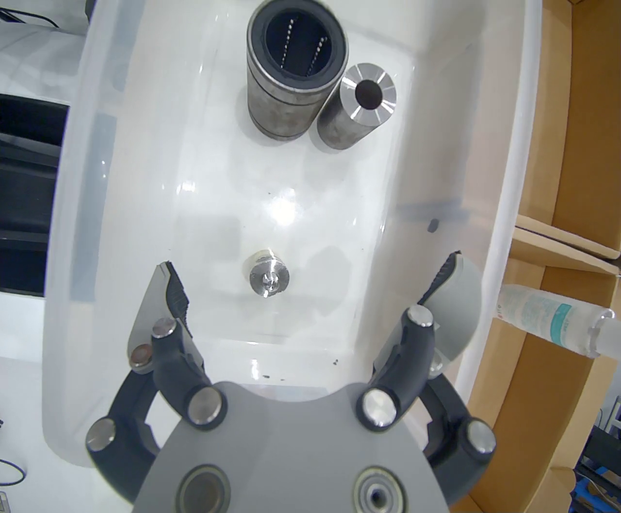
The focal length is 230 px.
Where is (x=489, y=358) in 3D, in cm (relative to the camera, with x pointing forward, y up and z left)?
(24.9, -12.7, -21.4)

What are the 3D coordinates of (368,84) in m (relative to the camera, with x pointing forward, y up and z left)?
(0.139, 0.101, -0.041)

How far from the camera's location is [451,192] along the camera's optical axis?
0.145m

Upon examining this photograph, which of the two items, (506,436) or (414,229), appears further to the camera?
(506,436)

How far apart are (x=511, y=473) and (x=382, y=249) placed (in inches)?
12.54

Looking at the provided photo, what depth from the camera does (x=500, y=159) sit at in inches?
4.57

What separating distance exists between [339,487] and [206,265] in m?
0.164

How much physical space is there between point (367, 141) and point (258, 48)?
4.59 inches

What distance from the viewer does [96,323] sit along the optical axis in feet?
0.535

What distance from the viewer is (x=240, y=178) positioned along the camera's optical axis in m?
0.180

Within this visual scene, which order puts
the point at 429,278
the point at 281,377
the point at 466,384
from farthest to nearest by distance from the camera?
1. the point at 281,377
2. the point at 429,278
3. the point at 466,384

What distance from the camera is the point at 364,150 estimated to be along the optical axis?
0.643ft

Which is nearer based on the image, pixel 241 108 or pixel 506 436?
pixel 241 108

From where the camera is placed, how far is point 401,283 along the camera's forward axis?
0.179 meters

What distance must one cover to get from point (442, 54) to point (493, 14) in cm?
4.5

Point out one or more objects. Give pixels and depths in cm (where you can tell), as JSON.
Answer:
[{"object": "shorter steel sleeve", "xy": [357, 114], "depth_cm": 13.9}, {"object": "small plastic bottle", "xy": [548, 317], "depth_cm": 17.1}, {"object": "small steel stud", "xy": [269, 280]}, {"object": "clear plastic bin", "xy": [82, 252]}, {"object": "linear bearing", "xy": [290, 88], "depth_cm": 11.2}]

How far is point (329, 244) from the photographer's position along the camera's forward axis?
200 mm

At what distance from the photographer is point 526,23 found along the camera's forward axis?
10.6cm
